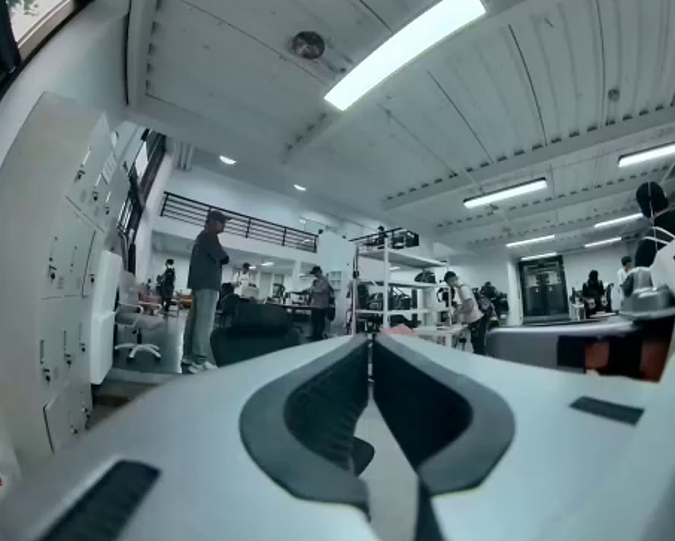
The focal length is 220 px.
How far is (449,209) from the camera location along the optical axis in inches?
149.98

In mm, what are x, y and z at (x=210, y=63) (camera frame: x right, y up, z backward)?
(-1149, 1654, -1301)

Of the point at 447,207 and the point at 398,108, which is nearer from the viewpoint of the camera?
the point at 398,108

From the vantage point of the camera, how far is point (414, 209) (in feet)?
12.900

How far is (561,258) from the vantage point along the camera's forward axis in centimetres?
428.3

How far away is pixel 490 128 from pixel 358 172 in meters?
1.795

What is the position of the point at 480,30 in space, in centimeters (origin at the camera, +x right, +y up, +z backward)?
(87.3, 148.6, -74.0)

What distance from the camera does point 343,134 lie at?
2172 mm

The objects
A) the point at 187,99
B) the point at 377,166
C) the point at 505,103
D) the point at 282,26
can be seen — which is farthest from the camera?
the point at 377,166

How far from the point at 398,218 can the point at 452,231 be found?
1353 mm

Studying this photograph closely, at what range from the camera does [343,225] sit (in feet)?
21.216

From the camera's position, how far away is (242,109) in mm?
1866

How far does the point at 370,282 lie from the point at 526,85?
2.930 metres

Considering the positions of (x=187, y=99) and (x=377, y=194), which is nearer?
(x=187, y=99)

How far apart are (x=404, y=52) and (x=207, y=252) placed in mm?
2395

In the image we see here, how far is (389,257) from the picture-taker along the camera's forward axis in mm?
3280

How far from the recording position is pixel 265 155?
96.99 inches

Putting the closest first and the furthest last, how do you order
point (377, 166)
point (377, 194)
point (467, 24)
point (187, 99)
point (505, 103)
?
point (467, 24) < point (505, 103) < point (187, 99) < point (377, 166) < point (377, 194)

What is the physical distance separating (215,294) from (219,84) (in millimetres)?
2040

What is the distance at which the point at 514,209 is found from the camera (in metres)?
3.453

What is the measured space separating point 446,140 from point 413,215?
219.0 centimetres

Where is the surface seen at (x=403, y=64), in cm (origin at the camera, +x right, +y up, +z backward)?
(37.0, 123.7, -97.4)

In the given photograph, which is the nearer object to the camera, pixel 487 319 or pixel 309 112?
pixel 309 112
